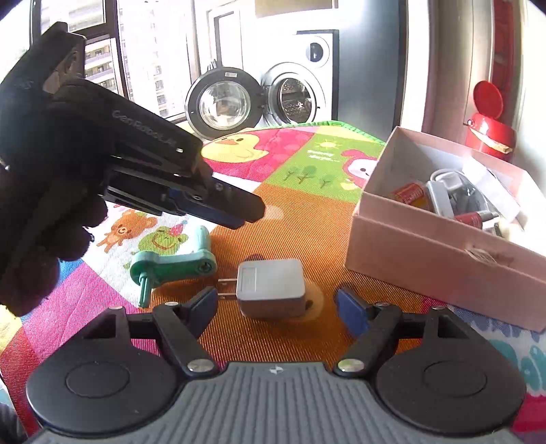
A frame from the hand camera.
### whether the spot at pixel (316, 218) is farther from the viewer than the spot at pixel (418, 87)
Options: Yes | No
No

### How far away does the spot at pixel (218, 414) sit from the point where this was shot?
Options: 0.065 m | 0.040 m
0.040 m

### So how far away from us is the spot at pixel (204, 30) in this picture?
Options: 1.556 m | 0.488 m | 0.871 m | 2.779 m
1.556 m

